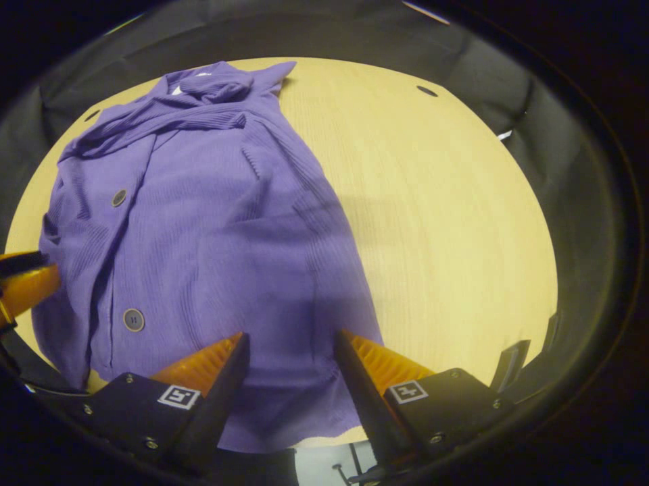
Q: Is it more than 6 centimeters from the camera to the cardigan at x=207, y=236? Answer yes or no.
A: yes
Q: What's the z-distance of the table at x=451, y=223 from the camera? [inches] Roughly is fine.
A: 7 inches
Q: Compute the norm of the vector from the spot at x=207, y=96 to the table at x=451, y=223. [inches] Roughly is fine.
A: 12 inches
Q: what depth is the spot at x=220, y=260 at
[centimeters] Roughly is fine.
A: 13 centimeters
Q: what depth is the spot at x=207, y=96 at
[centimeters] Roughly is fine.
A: 17 centimeters
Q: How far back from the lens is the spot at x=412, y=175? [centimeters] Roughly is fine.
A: 20 centimeters
